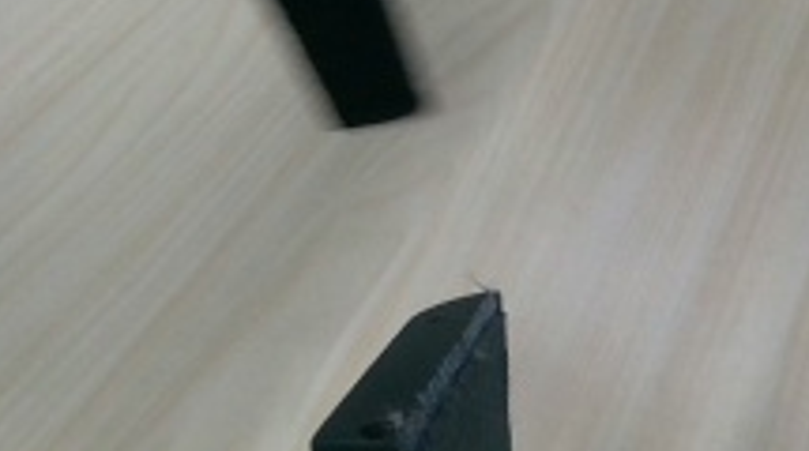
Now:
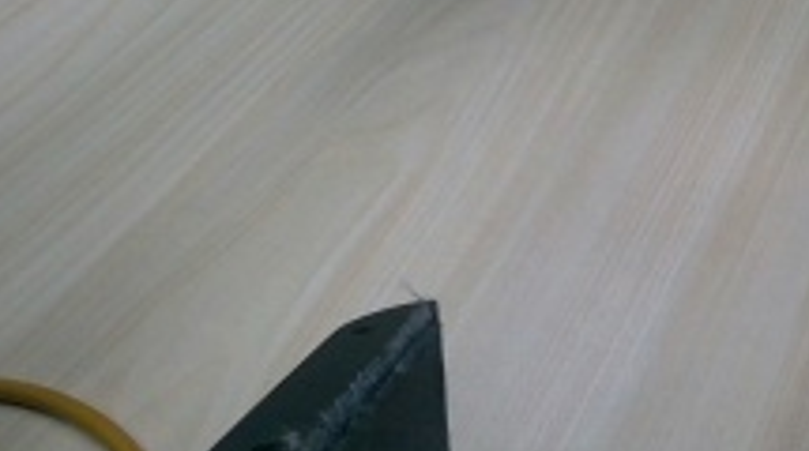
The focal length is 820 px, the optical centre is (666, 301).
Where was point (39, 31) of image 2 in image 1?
[63, 126]
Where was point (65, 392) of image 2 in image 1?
out of view
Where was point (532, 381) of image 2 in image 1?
[542, 429]
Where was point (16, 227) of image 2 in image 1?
[57, 314]
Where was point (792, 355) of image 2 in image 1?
[779, 389]
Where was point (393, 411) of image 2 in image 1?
on the gripper
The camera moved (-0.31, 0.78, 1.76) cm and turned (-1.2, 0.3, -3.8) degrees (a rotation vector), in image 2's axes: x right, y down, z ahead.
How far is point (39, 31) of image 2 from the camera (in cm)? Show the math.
Same point in image 1: (63, 126)
Lens distortion: small
With the camera's turn undone = (63, 126) rotated by (1.2, -0.3, 3.8) degrees = (67, 67)
Shift in y = 67 - 31 = 36 px
Pixels from centre = 67 - 301 = -234 px
Depth = (focal length × move down - pixels from centre × move ahead) / shift = (820 × 0.78 - (-234) × 1.76) / 36 = (639.6 - (-411.84)) / 36 = 1051.44 / 36 = 29.2 cm
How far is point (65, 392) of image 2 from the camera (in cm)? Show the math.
Same point in image 1: out of view, so can't triangulate
Depth by eye ≈ 20.0 cm
